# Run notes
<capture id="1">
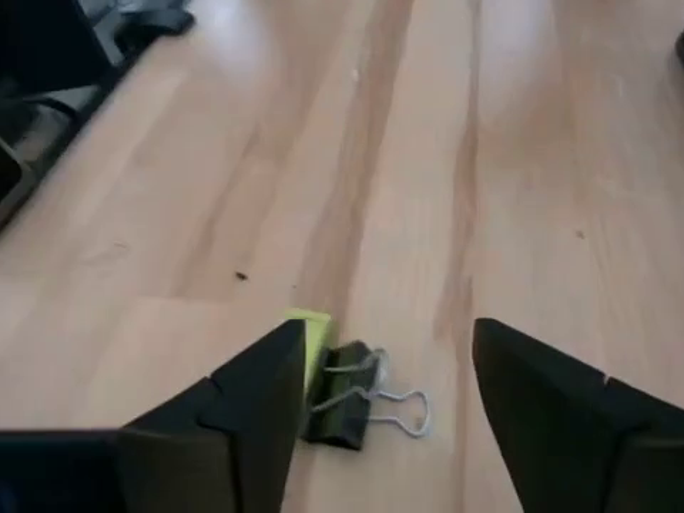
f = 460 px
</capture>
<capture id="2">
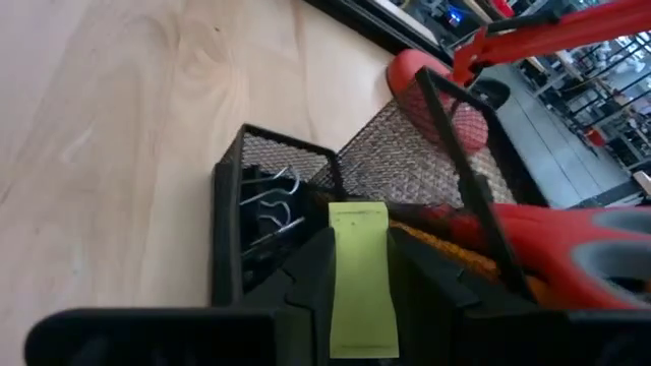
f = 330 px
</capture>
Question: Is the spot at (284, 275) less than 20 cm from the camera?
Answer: Yes

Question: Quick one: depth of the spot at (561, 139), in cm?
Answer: 377.8

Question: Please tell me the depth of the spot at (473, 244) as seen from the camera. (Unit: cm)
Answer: 10.4

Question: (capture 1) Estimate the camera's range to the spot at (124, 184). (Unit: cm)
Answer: 24.6

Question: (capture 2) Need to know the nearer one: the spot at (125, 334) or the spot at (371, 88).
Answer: spot at (125, 334)

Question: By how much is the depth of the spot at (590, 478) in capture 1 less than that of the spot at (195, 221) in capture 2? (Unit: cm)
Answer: 8.9

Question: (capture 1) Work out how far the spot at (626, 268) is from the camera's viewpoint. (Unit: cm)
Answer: 17.5

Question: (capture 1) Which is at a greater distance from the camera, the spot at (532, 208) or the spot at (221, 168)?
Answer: spot at (221, 168)

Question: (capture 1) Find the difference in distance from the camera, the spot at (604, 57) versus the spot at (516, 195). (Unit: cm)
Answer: 5.2

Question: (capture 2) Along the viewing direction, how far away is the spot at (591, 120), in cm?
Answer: 380.5

